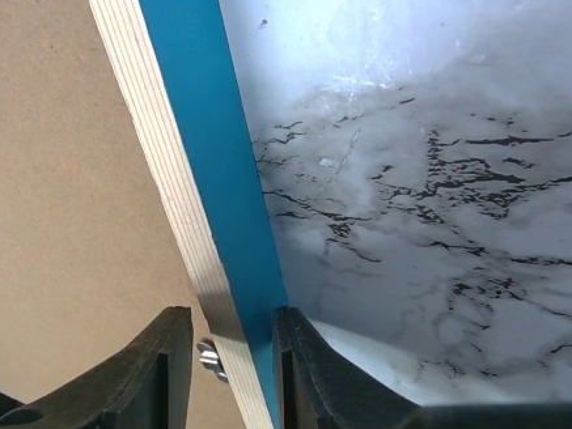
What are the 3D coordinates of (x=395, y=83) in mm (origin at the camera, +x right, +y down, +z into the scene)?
(20, -24, 96)

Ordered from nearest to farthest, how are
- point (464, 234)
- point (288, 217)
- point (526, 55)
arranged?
point (526, 55)
point (464, 234)
point (288, 217)

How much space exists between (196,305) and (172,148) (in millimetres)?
67

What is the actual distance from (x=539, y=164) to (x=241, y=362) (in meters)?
0.10

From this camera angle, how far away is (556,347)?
107 millimetres

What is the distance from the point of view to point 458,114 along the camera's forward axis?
0.09 metres

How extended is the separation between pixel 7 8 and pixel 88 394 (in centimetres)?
10.1

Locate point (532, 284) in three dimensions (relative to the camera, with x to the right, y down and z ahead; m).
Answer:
(0.048, 0.014, 0.103)

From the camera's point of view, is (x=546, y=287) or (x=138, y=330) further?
(x=138, y=330)

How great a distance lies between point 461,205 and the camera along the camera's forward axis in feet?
0.33

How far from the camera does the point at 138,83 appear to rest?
10.4cm

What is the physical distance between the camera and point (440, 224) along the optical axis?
0.11 meters

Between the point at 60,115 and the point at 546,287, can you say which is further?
the point at 60,115

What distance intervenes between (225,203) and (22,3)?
0.228 ft

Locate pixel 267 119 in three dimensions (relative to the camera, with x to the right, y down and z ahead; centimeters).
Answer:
(-0.4, -2.1, 11.8)

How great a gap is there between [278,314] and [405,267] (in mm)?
35

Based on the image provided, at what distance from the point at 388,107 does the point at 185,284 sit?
0.09 metres

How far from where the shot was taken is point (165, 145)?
0.11 metres

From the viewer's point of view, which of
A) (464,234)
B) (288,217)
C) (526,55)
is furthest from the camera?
(288,217)

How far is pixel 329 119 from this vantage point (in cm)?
10.8

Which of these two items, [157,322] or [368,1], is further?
[157,322]

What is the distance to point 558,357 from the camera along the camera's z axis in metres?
0.11

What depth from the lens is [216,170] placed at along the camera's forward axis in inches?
4.60
